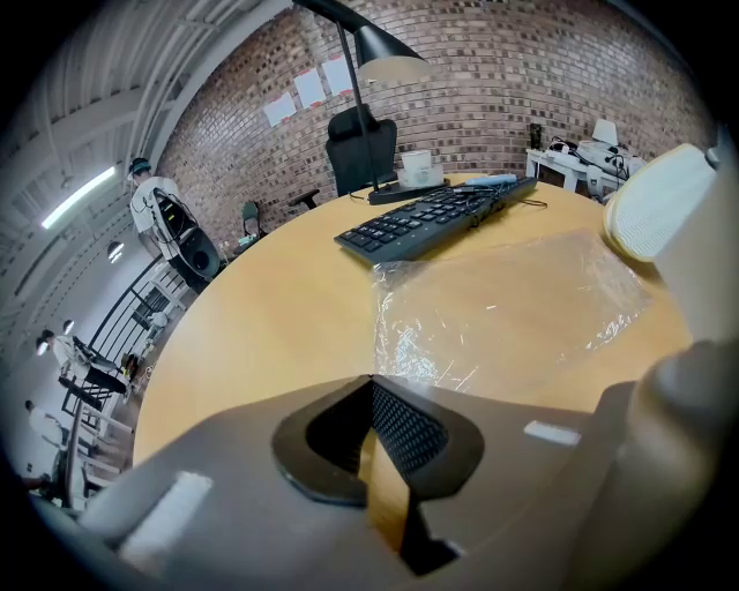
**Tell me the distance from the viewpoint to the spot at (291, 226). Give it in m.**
0.463 metres.

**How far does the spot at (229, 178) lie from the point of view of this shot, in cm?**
157.8 centimetres.

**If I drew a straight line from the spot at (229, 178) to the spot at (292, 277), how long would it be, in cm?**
250.3 centimetres.

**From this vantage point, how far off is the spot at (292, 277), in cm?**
24.9 centimetres.

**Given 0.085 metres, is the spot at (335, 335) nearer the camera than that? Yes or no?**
No.

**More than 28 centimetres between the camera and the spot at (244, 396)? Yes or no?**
No.

